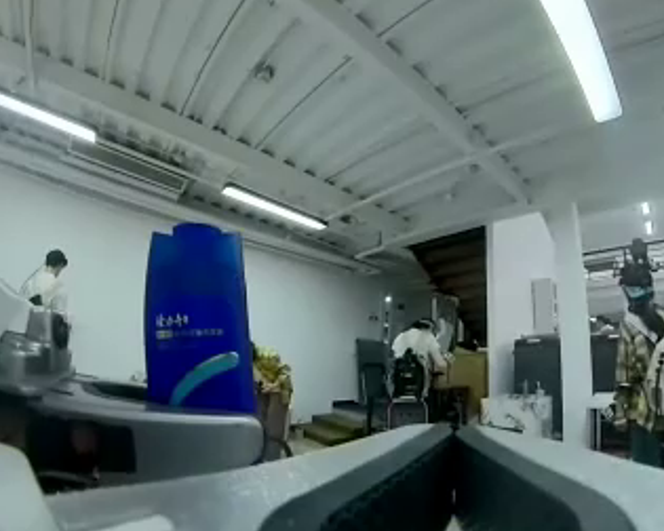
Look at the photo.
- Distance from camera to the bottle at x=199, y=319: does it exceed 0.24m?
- no
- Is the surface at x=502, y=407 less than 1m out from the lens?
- no
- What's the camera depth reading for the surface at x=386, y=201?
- 3.62m
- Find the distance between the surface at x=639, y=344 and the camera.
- 1.06m
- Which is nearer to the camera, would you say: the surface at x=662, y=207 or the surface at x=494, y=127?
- the surface at x=494, y=127
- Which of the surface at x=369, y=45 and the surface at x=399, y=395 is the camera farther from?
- the surface at x=399, y=395
